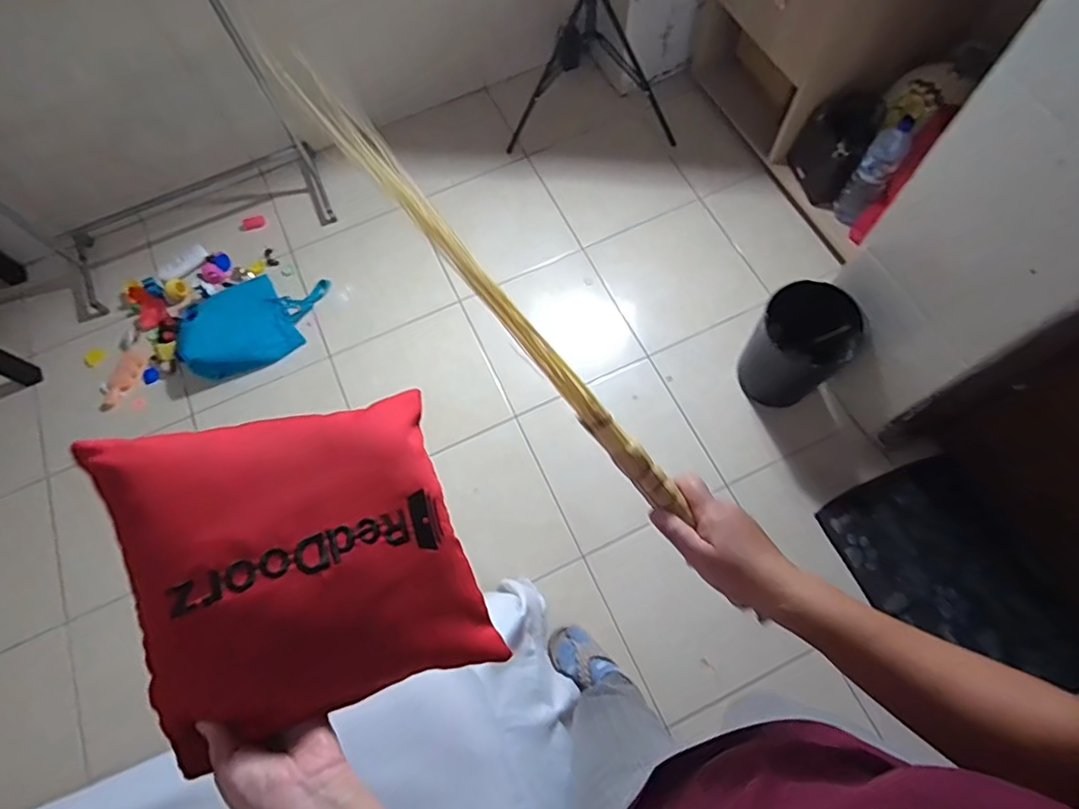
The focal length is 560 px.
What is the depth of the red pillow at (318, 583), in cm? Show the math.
Opposite edges: (81, 440), (199, 777)
Physical span ≈ 28.2 cm
Apparent span = √((199 − 81)² + (777 − 440)²) = 357 px
Depth = focal length × physical span / apparent span = 560 × 28.2 / 357 = 44.2 cm
